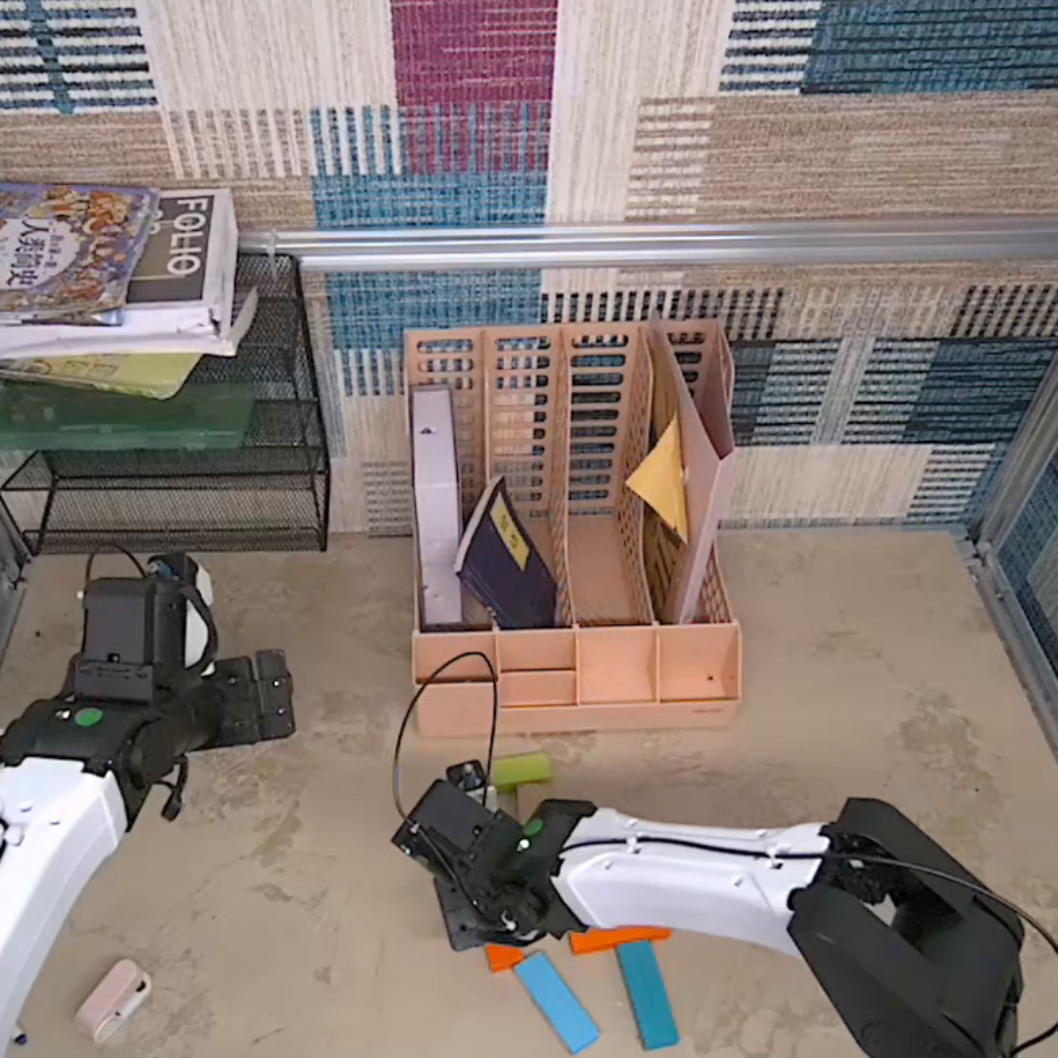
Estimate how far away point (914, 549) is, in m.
1.229
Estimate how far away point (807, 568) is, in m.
1.206
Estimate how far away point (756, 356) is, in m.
1.092
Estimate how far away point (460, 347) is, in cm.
107.4
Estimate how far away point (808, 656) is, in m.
1.135
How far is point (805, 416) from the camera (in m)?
1.153
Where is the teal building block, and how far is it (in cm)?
(653, 1016), 87.6 cm
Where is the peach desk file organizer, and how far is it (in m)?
(546, 512), 1.238 m
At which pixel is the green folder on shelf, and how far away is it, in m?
(57, 414), 0.992 m
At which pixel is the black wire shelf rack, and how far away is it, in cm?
(269, 496), 121.9 cm
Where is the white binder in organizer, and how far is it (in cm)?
(434, 406), 106.5 cm
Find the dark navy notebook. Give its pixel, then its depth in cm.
(500, 558), 106.6 cm
